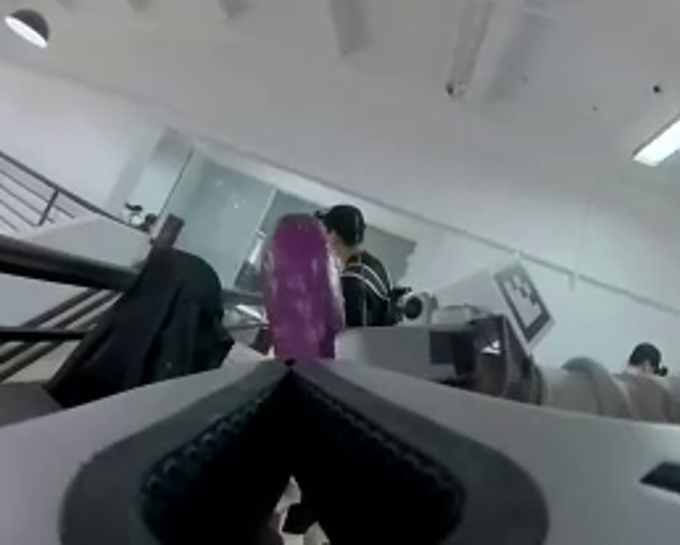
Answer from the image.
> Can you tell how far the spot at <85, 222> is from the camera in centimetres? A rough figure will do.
Approximately 264 centimetres
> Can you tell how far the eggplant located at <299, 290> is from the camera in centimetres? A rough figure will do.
Approximately 22 centimetres
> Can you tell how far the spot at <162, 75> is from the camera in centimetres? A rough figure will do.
Approximately 394 centimetres
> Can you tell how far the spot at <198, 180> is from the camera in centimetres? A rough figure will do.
Approximately 524 centimetres
